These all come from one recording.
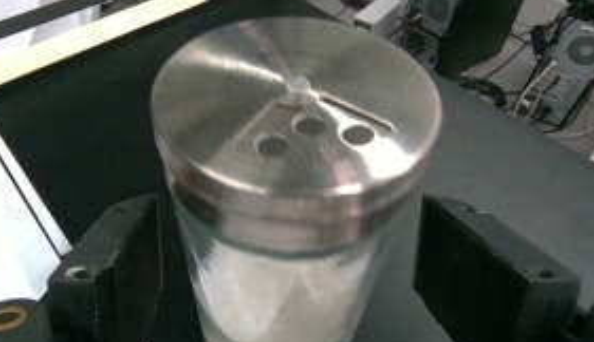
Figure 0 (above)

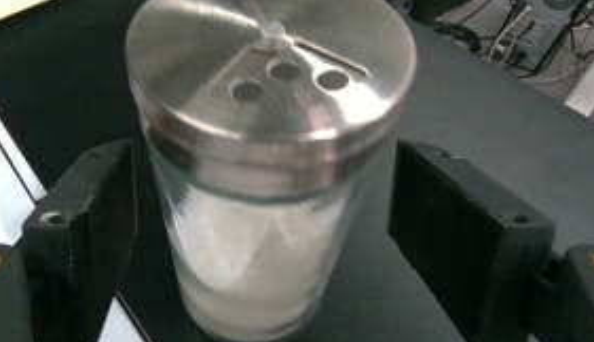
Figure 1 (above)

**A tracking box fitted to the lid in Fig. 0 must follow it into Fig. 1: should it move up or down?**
Up

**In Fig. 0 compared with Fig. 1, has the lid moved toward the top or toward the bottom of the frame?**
Toward the bottom

